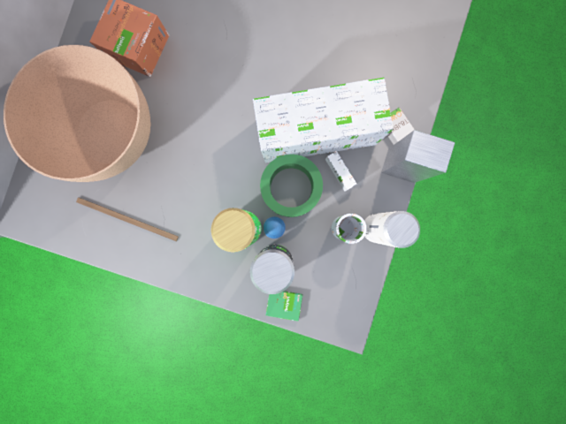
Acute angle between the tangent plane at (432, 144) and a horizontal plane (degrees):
0
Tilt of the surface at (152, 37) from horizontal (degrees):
89
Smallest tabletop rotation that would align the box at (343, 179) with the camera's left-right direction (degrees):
59
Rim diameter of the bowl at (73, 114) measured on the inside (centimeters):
20.5
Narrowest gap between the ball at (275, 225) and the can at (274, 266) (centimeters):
1.1
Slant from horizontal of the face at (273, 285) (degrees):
0
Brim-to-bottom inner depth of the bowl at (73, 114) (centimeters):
10.5
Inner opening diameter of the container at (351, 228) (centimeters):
4.2
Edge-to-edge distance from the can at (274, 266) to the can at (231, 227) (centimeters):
1.9
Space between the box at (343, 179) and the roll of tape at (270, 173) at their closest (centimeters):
2.9
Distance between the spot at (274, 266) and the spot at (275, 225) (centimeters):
10.2
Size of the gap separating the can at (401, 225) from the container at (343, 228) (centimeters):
1.0
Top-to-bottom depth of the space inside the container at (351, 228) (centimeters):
7.0
